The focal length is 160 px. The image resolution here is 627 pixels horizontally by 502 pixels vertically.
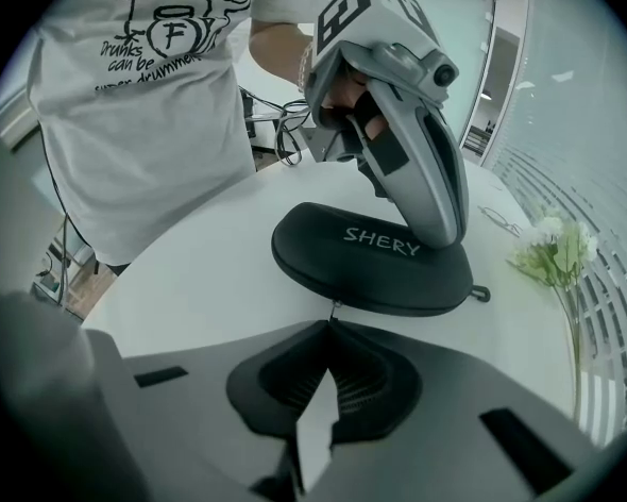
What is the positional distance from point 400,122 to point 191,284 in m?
0.27

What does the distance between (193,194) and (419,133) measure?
1.299 ft

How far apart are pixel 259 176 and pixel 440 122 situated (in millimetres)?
350

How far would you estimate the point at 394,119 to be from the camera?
80 millimetres

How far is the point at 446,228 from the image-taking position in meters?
0.09

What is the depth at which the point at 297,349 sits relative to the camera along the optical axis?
0.203 ft

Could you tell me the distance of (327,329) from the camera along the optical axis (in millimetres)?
80

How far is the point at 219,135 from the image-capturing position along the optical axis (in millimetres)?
271

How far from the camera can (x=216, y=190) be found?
32.2 centimetres

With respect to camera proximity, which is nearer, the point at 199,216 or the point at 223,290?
the point at 223,290

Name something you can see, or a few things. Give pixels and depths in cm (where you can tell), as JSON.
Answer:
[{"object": "black zip-up glasses case", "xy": [373, 256]}, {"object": "white round table", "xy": [197, 281], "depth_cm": 18.7}]

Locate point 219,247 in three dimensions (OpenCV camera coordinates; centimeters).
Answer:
(-13.7, -0.4, 21.8)

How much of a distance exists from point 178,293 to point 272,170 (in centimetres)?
31.3

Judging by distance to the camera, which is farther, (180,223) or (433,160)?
(180,223)

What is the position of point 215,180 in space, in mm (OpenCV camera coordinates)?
(-222, -155, 312)

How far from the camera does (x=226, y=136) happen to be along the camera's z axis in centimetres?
28.3

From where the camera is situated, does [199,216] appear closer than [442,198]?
No

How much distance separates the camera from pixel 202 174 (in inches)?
11.36
